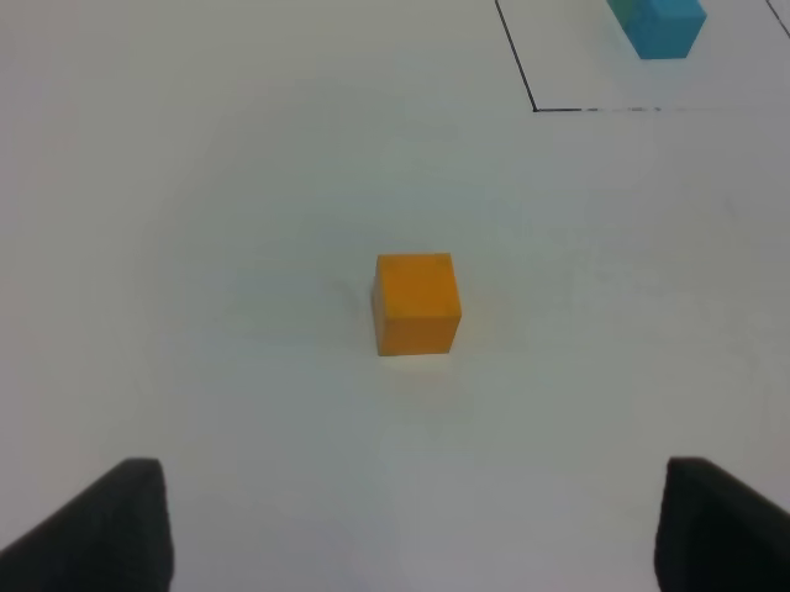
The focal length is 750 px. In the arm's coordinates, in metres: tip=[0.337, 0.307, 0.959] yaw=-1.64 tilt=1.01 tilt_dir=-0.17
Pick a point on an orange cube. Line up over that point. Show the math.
Orange cube: pixel (419, 305)
Where the gripper would land: below the image
Error right in the image ≈ 0.033 m
Error up in the image ≈ 0.158 m
Image right, in the arm's axes = (cos(yaw), sin(yaw)) = (cos(-1.64), sin(-1.64)) = (-0.069, -0.998)
Image up, in the arm's axes = (-sin(yaw), cos(yaw)) = (0.998, -0.069)
Move = error right × image right + error up × image up = 0.033 × (-0.069, -0.998) + 0.158 × (0.998, -0.069) = (0.155, -0.044) m
Target = tip + move = (0.337, 0.307) + (0.155, -0.044) = (0.492, 0.263) m
Distance to move = √(0.155² + (-0.044)²) = 0.161 m
Lined up before moving (within 0.02 m)? 0.161 ≥ 0.02, so no
